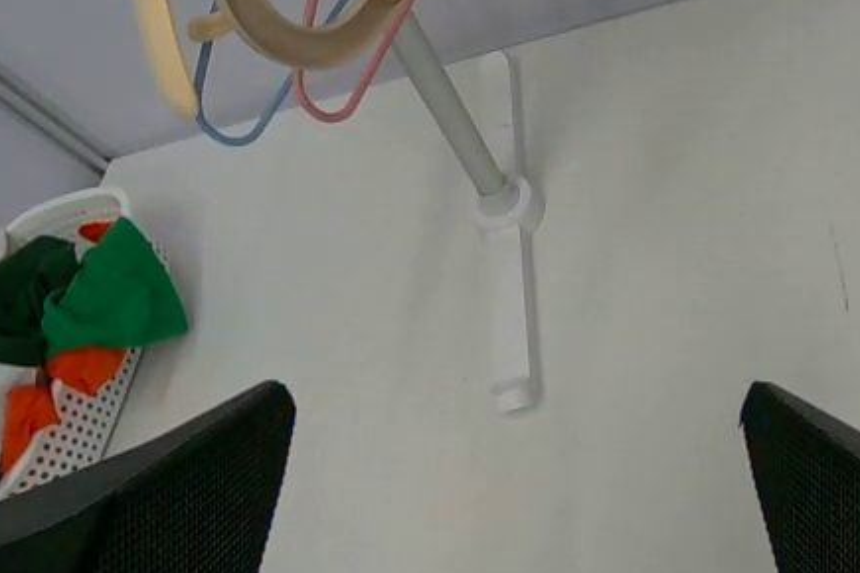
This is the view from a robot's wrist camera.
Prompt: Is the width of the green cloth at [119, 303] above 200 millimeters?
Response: No.

